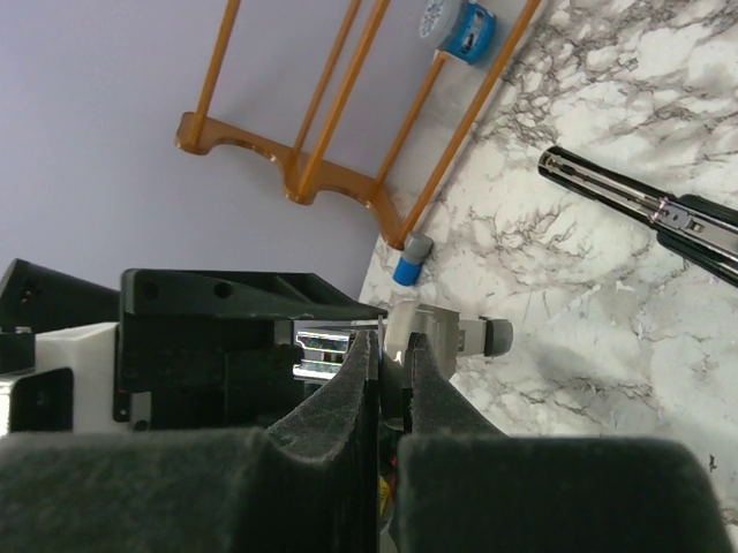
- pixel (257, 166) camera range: 754 mm
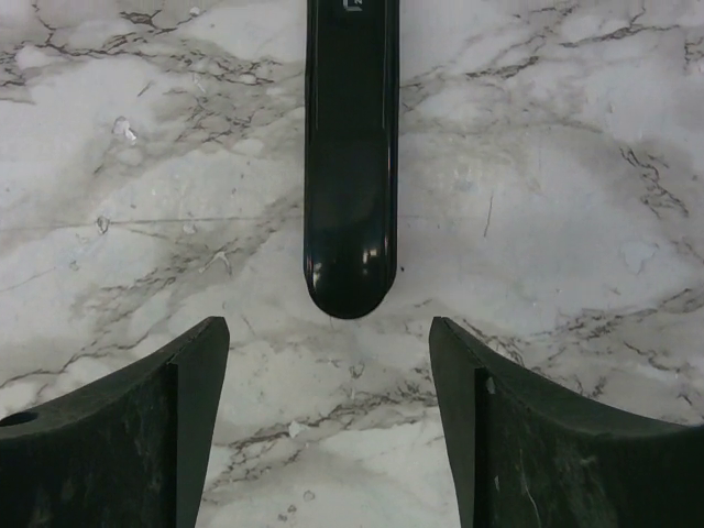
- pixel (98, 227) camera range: 220 mm
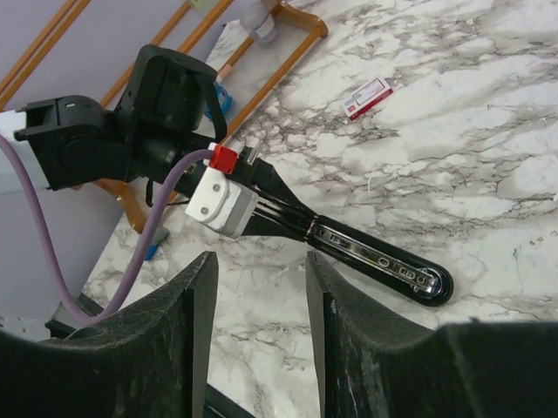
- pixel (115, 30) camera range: 770 mm
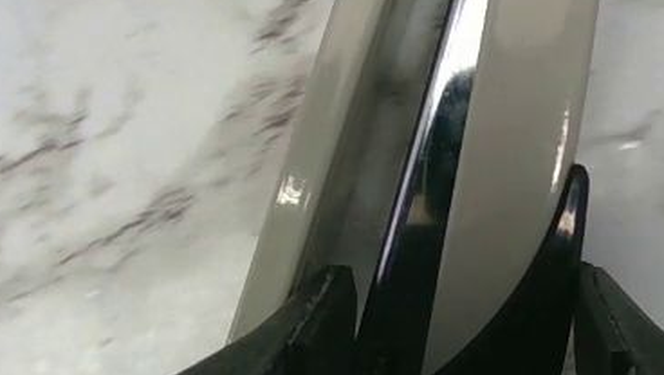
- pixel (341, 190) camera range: 152 mm
